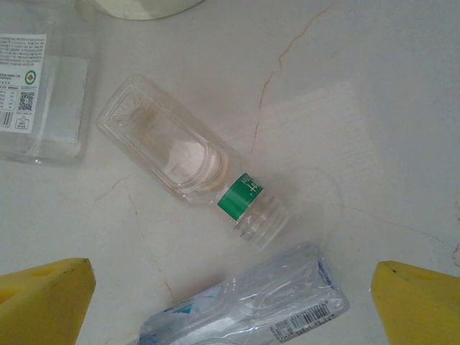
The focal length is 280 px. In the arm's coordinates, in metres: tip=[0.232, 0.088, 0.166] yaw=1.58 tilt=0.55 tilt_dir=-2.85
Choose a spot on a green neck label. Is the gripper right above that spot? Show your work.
Green neck label: at (241, 196)
Spot straight below the gripper: (257, 229)
Gap right in the image ≈ -0.012 m
Gap up in the image ≈ 0.023 m
Image right, in the arm's axes = (cos(yaw), sin(yaw)) = (cos(1.58), sin(1.58)) = (-0.009, 1.000)
Image up, in the arm's axes = (-sin(yaw), cos(yaw)) = (-1.000, -0.009)
Move = gap right · image right + gap up · image up = -0.012 · (-0.009, 1.000) + 0.023 · (-1.000, -0.009) = (-0.023, -0.012) m
New position = tip + move = (0.232, 0.088) + (-0.023, -0.012) = (0.209, 0.076) m
Distance to move = √((-0.023)² + (-0.012)²) = 0.026 m
Lined up (within 0.02 m)? 0.026 ≥ 0.02, so no
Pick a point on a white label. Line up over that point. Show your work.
White label: at (21, 83)
Spot straight below the gripper: (257, 229)
Gap right in the image ≈ -0.197 m
Gap up in the image ≈ 0.117 m
Image right, in the arm's axes = (cos(yaw), sin(yaw)) = (cos(1.58), sin(1.58)) = (-0.009, 1.000)
Image up, in the arm's axes = (-sin(yaw), cos(yaw)) = (-1.000, -0.009)
Move = gap right · image right + gap up · image up = -0.197 · (-0.009, 1.000) + 0.117 · (-1.000, -0.009) = (-0.115, -0.198) m
New position = tip + move = (0.232, 0.088) + (-0.115, -0.198) = (0.117, -0.110) m
Distance to move = √((-0.115)² + (-0.198)²) = 0.229 m
Lined up to begin with (within 0.02 m)? 0.229 ≥ 0.02, so no
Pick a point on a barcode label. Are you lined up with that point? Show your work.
Barcode label: at (301, 323)
Spot straight below the gripper: (257, 229)
Gap right in the image ≈ 0.030 m
Gap up in the image ≈ -0.060 m
Image right, in the arm's axes = (cos(yaw), sin(yaw)) = (cos(1.58), sin(1.58)) = (-0.009, 1.000)
Image up, in the arm's axes = (-sin(yaw), cos(yaw)) = (-1.000, -0.009)
Move = gap right · image right + gap up · image up = 0.030 · (-0.009, 1.000) + (-0.060) · (-1.000, -0.009) = (0.060, 0.031) m
New position = tip + move = (0.232, 0.088) + (0.060, 0.031) = (0.292, 0.119) m
Distance to move = √(0.060² + 0.031²) = 0.068 m
Lined up (within 0.02 m)? 0.068 ≥ 0.02, so no
